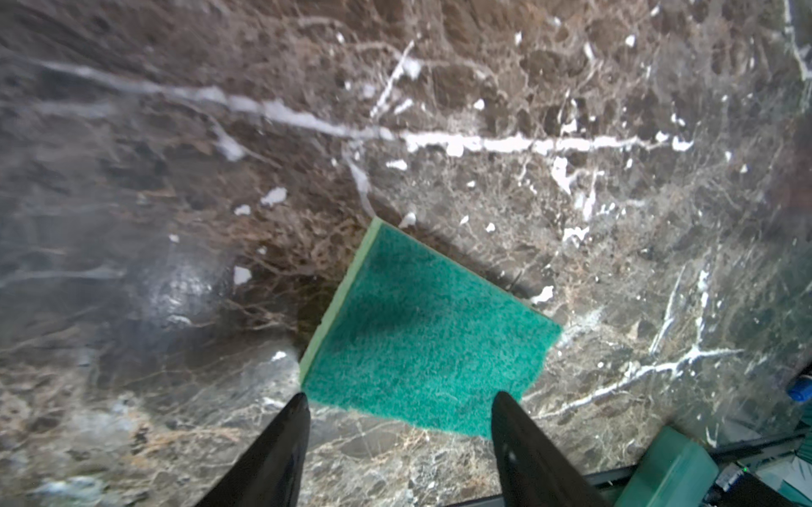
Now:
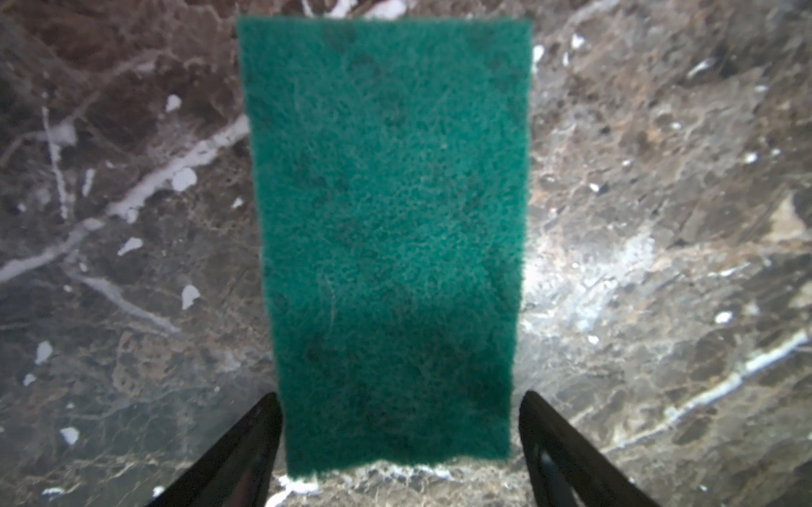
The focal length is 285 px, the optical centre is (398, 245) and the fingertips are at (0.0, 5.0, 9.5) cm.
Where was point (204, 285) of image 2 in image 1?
[421, 219]
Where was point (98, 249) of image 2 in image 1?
[376, 152]
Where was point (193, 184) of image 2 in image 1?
[458, 156]
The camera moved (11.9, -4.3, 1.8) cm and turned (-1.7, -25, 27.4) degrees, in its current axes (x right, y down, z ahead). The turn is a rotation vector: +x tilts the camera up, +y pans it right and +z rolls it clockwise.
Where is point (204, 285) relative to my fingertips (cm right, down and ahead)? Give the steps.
In image 1: (421, 219)
Lens distortion: small
With the camera's turn undone = (421, 219) rotated by (1.7, 25, -27.4) degrees = (535, 166)
Shift in x = 535 - 204 = 331 px
Pixels from centre = 535 - 398 = 137 px
Depth = (focal length * move right - pixels from centre * move ahead) / shift = (285 * 11.9 - 137 * 1.8) / 331 = (3391.5 - 246.6) / 331 = 3144.9 / 331 = 9.5 cm
Right of the camera = (x - centre x) * depth / focal length = (204 - 398) * 9.5 / 285 = -6.5 cm
Down from the camera = (y - centre y) * depth / focal length = (285 - 245) * 9.5 / 285 = 1.3 cm
From the fingertips = (right, down, depth) - fingertips = (-6.5, 1.3, 9.5) - (0.0, 5.0, 9.5) = (-6.5, -3.7, 0.0) cm
Would the fingertips close on that exact spot? no
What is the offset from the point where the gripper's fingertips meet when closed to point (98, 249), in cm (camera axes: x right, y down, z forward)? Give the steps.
In image 1: (376, 152)
Lens distortion: small
With the camera's turn undone = (376, 152) rotated by (1.7, 25, -27.4) degrees = (454, 131)
Shift in x = 454 - 98 = 356 px
Pixels from centre = 454 - 398 = 56 px
Depth = (focal length * move right - pixels from centre * move ahead) / shift = (285 * 11.9 - 56 * 1.8) / 356 = (3391.5 - 100.8) / 356 = 3290.7 / 356 = 9.2 cm
Right of the camera = (x - centre x) * depth / focal length = (98 - 398) * 9.2 / 285 = -9.7 cm
Down from the camera = (y - centre y) * depth / focal length = (249 - 245) * 9.2 / 285 = 0.1 cm
From the fingertips = (right, down, depth) - fingertips = (-9.7, 0.1, 9.2) - (0.0, 5.0, 9.5) = (-9.7, -4.9, -0.3) cm
Would the fingertips close on that exact spot? no
